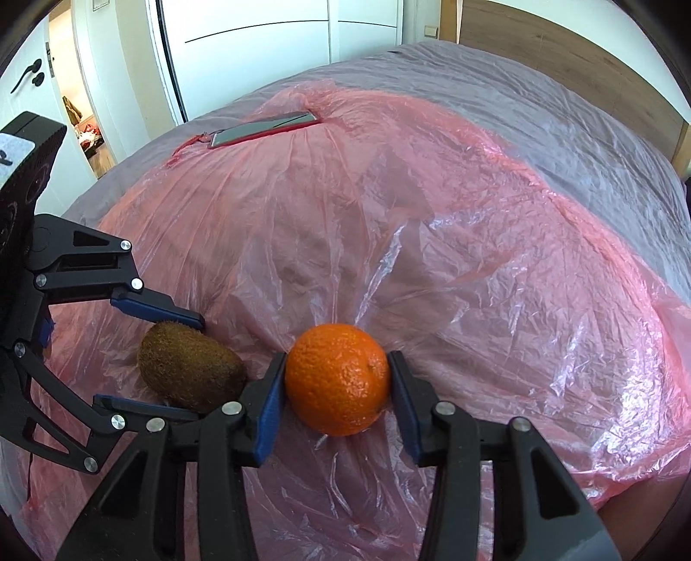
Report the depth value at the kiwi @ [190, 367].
around 112 millimetres
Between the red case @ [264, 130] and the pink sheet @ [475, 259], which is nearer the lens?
the pink sheet
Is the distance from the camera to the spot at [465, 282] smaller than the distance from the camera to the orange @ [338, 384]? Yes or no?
no
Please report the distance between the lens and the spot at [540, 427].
around 91 millimetres
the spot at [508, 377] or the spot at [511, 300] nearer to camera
the spot at [508, 377]
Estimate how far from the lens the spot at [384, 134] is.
around 211 millimetres
